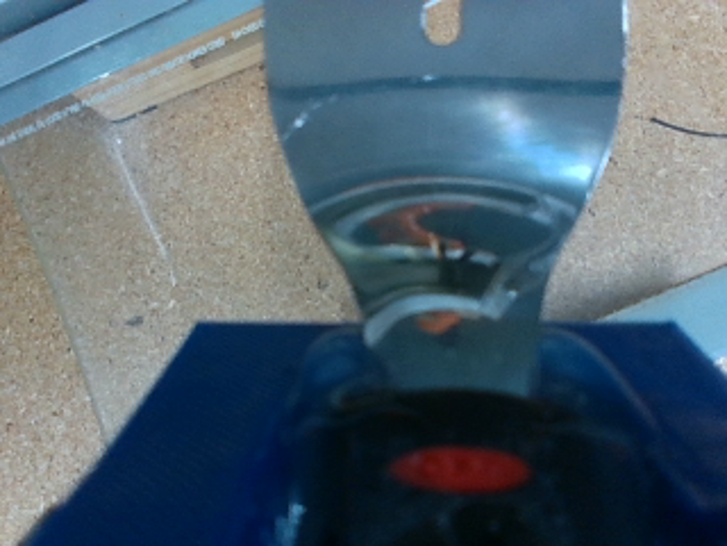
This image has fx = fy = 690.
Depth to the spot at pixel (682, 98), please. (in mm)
I'd say 263 mm.

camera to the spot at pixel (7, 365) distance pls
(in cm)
28.5 cm, roughly.

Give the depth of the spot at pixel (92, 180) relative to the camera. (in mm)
The depth is 289 mm.

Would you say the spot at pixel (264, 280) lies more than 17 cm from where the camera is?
Yes.

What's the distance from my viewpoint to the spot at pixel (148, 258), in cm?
Its depth is about 28.3 cm.

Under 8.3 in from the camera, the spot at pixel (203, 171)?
No.

